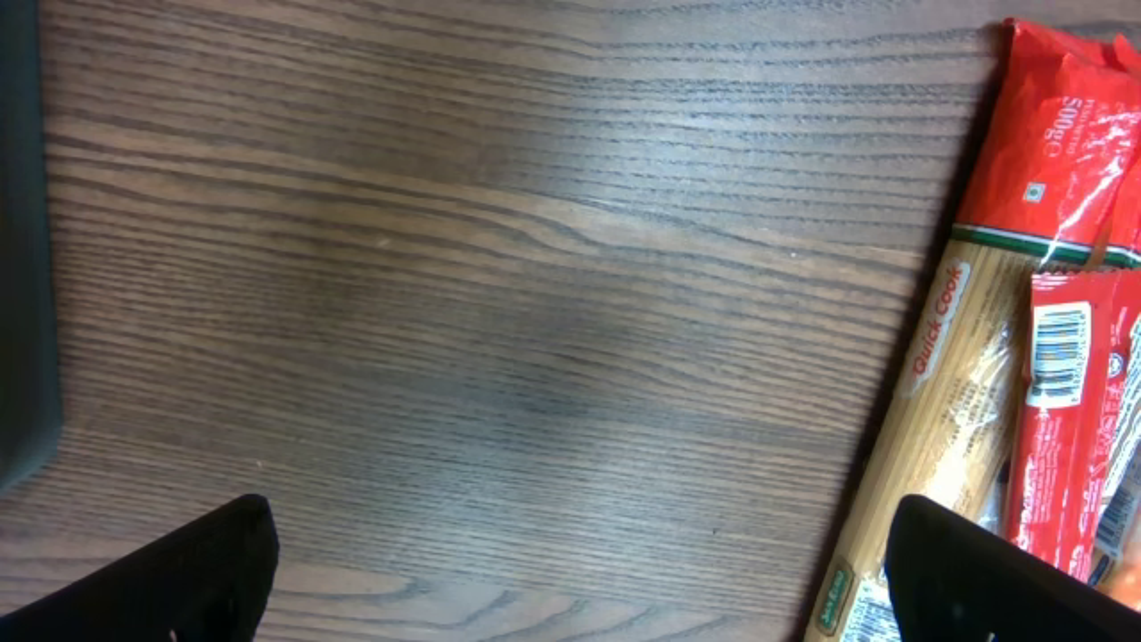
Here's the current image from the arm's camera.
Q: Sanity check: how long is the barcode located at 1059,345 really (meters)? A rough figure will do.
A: About 0.03 meters
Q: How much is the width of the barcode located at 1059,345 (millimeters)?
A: About 16 millimeters
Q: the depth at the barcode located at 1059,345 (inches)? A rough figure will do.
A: About 7 inches
